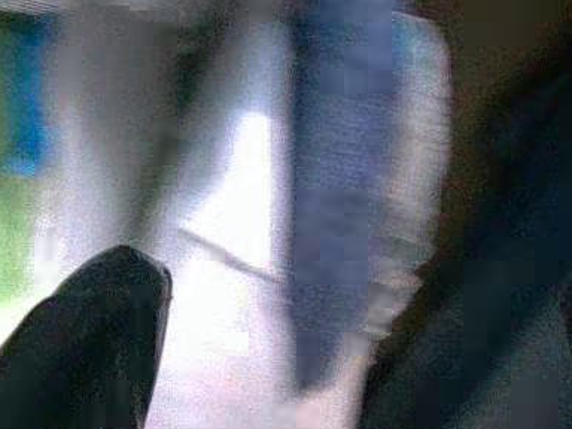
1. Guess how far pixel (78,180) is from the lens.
Roughly 220 mm
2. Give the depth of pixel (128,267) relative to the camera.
Roughly 87 mm
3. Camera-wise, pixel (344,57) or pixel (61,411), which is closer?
Pixel (61,411)
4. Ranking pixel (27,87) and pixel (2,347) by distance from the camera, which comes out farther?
Pixel (27,87)
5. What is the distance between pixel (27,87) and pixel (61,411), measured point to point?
Roughly 150 mm
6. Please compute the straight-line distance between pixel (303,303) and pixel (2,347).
Roughly 80 mm
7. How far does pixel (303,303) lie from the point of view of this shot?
Roughly 138 mm
